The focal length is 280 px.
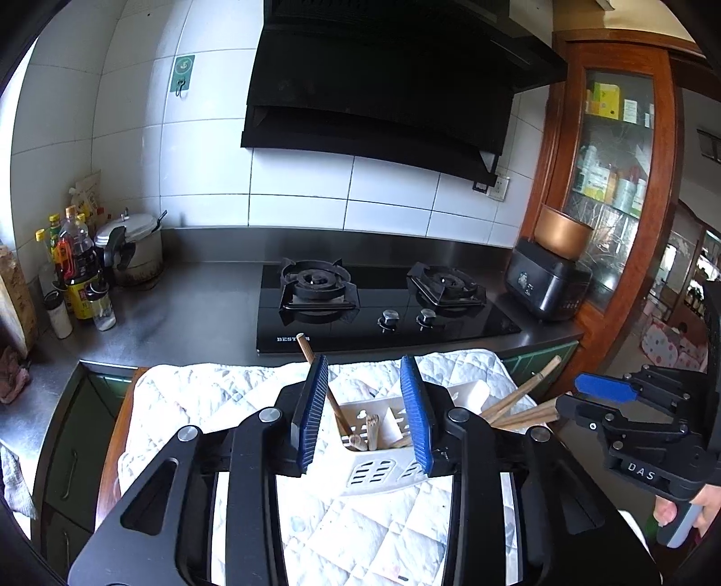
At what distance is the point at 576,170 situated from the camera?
2.840ft

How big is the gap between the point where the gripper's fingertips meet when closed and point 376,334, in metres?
0.526

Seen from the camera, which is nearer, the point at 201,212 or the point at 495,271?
the point at 201,212

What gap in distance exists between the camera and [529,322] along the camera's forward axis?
0.817m

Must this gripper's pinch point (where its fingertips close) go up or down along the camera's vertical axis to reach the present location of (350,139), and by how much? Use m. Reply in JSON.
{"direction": "up", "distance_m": 0.489}

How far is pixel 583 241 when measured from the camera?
0.718 metres

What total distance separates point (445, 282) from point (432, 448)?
2.692ft

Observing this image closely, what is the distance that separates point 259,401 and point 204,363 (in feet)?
0.438

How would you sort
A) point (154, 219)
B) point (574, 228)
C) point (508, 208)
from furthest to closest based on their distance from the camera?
1. point (508, 208)
2. point (574, 228)
3. point (154, 219)

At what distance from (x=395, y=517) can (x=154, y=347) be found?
1.813ft

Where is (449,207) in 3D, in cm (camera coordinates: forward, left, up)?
(101.6, -33.5, 33.0)

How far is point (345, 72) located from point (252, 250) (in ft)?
2.096

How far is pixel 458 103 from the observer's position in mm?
724

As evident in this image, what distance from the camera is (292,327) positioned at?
61.7 centimetres

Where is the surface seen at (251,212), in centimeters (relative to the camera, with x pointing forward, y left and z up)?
(83.8, 36.8, 25.9)

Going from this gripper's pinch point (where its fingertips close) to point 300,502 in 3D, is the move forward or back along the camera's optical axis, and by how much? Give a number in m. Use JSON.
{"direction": "forward", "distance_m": 0.136}

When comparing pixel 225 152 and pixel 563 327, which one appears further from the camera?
pixel 563 327

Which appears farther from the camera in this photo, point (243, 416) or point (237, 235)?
point (237, 235)

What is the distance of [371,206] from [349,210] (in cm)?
7.7

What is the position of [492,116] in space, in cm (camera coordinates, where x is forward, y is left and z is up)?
(76.8, -46.1, 62.7)

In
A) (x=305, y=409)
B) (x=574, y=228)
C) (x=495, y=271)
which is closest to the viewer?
(x=305, y=409)

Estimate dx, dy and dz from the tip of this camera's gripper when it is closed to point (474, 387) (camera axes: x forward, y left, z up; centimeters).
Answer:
(19.0, -14.2, -8.7)

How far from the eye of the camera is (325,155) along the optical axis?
0.810 meters

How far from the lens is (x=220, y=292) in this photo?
69.5cm

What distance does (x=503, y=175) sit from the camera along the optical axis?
100.0cm

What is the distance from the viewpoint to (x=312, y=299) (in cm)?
70.2

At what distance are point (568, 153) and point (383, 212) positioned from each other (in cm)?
89.3
